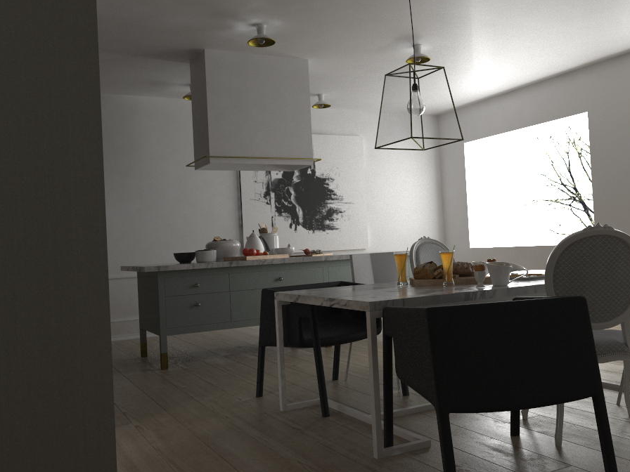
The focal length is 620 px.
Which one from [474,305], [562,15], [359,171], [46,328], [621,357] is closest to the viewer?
[46,328]

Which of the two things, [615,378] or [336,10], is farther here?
[336,10]

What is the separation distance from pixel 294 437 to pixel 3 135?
2171 millimetres

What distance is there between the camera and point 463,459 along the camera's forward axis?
7.43 feet

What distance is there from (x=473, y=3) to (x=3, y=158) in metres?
4.04

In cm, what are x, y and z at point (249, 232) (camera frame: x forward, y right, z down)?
(658, -69, -4)

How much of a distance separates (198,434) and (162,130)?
413 cm

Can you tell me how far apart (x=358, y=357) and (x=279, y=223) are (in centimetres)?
266

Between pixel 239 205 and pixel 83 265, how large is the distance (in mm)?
5907

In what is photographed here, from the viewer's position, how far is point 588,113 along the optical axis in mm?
5911

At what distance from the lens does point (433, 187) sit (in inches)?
307

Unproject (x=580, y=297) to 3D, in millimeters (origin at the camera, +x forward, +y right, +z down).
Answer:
(2044, 868, 201)

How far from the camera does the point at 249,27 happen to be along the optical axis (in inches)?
173

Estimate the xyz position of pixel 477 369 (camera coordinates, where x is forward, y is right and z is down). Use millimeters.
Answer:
(1915, 497, 411)

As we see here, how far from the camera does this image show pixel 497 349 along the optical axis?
1.95 m

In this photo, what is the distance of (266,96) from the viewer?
16.5 ft

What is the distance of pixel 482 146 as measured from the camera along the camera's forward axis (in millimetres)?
7764

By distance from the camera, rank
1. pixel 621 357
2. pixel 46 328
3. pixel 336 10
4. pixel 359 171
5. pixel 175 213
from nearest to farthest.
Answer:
pixel 46 328 → pixel 621 357 → pixel 336 10 → pixel 175 213 → pixel 359 171

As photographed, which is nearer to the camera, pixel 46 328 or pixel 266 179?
pixel 46 328

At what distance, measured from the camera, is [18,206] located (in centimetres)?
69

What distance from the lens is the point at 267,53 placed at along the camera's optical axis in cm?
502

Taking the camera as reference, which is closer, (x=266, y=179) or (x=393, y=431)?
(x=393, y=431)

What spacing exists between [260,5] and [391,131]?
161 centimetres
